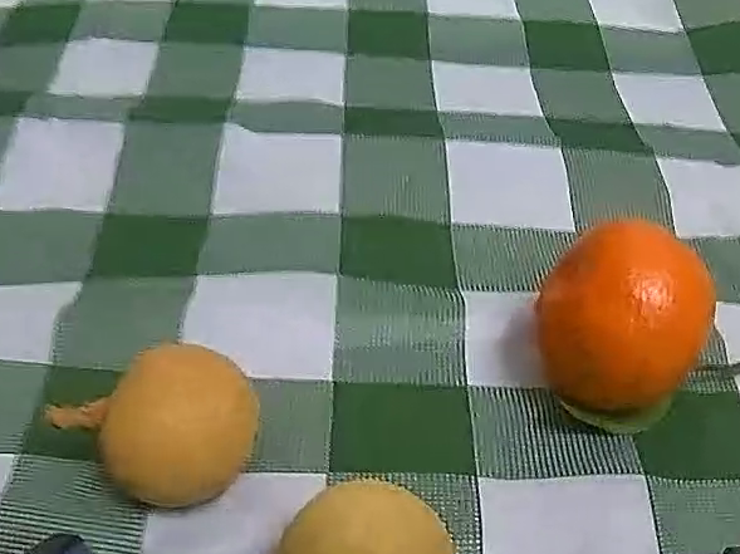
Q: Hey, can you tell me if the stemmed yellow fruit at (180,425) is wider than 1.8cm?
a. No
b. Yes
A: b.
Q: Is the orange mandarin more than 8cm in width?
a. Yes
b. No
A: b.
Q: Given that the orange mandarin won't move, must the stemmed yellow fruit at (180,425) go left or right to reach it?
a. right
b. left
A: a.
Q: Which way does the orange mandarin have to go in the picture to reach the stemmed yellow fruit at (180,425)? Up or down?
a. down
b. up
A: a.
